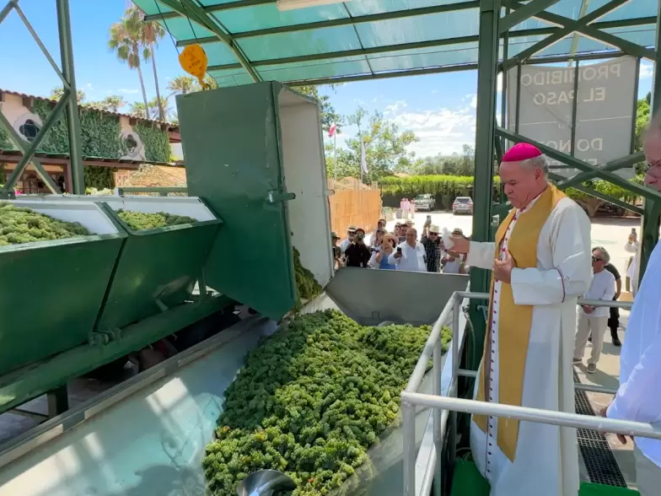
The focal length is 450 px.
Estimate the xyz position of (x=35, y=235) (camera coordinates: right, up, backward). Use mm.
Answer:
(-1549, 64, -2471)

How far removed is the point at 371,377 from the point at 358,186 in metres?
24.9

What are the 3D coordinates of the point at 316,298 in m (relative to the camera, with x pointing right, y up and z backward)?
(-0.14, -0.53, -4.75)

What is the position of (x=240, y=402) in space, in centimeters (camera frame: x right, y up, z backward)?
(-60, -103, -305)

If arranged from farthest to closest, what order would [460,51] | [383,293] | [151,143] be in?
[151,143], [460,51], [383,293]

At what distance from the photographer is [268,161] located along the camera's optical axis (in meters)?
3.55

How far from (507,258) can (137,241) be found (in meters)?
2.21

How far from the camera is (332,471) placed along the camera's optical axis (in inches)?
94.7

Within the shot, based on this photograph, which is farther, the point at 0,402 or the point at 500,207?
the point at 500,207

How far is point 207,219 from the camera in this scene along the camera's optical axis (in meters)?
3.71

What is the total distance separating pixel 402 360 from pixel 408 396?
2048 millimetres

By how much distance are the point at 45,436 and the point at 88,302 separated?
0.73 metres

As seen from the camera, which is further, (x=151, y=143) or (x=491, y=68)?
(x=151, y=143)

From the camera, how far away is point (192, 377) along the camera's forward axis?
3.27 meters

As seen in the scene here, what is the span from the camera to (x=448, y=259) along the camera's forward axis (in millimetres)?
7288

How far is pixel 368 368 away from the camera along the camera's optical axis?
10.9 feet

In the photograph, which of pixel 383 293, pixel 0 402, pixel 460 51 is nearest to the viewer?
pixel 0 402

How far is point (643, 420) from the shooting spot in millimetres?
1307

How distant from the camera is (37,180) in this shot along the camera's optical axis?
2189 cm

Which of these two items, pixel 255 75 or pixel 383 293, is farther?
pixel 255 75

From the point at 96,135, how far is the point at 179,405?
24979 mm

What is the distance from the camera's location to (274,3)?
529 centimetres

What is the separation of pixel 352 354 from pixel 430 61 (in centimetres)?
493
